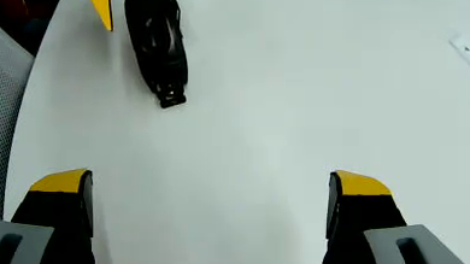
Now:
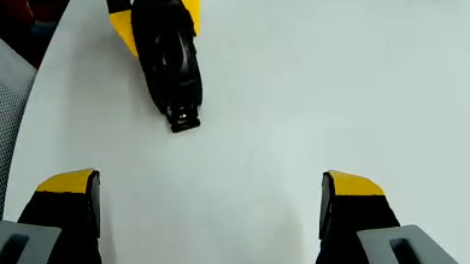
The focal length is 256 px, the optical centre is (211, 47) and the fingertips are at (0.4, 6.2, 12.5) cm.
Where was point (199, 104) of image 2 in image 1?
[185, 83]
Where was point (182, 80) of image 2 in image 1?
[170, 60]
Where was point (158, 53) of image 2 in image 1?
[148, 35]
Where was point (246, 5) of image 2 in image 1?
out of view
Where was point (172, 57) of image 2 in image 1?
[161, 39]
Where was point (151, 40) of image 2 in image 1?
[142, 23]
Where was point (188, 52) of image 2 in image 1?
[175, 36]
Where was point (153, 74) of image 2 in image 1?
[144, 54]
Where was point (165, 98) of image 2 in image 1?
[155, 76]
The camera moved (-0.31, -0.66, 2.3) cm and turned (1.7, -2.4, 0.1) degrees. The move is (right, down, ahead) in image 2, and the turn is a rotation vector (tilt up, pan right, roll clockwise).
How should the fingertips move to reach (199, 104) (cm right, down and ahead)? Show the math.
Same point in image 1: (185, 83)
Lens distortion: small
With the camera's turn undone = (185, 83) rotated by (-1.7, 2.4, -0.1) degrees = (196, 91)
Disparity in y = 91 − 104 = -13 px
Pixels from centre = 91 − 47 = 44 px
Depth = (focal length × move down − pixels from centre × move ahead) / disparity = (256 × (-0.66) − 44 × 2.3) / (-13) = (-168.96 − 101.2) / (-13) = -270.16 / (-13) = 20.8 cm
Right of the camera = (x − centre x) × depth / focal length = (199 − 211) × 20.8 / 256 = -1.0 cm
Down from the camera = (y − centre y) × depth / focal length = (104 − 47) × 20.8 / 256 = 4.6 cm
From the fingertips = (right, down, depth) − fingertips = (-1.0, 4.6, 20.8) − (0.4, 6.2, 12.5) = (-1.4, -1.6, 8.3) cm
If I closed now, would that point be between the fingertips? no
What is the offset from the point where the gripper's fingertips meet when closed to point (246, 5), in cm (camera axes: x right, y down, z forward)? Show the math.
Same point in image 1: out of view, so can't triangulate
Depth by eye ≈ 33.7 cm
Right of the camera = (x − centre x) × depth / focal length = (246 − 211) × 33.7 / 256 = 4.6 cm
Down from the camera = (y − centre y) × depth / focal length = (5 − 47) × 33.7 / 256 = -5.5 cm
From the fingertips = (right, down, depth) − fingertips = (4.6, -5.5, 33.7) − (0.4, 6.2, 12.5) = (4.2, -11.7, 21.2) cm
If I closed now, would that point be between the fingertips? no
